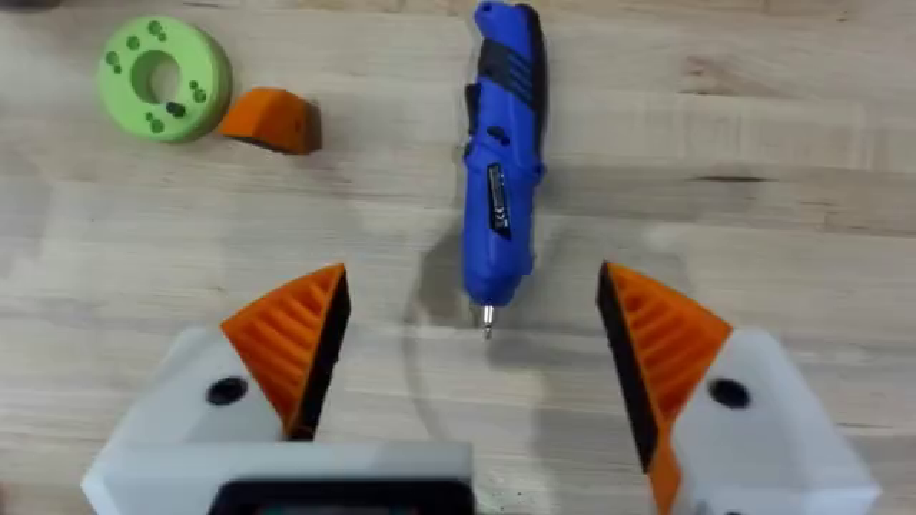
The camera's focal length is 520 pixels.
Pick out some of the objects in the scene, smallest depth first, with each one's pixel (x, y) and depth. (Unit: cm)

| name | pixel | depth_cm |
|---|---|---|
| orange plastic part | [279, 120] | 33.6 |
| blue electric screwdriver | [507, 102] | 34.1 |
| green plastic ring | [129, 57] | 37.2 |

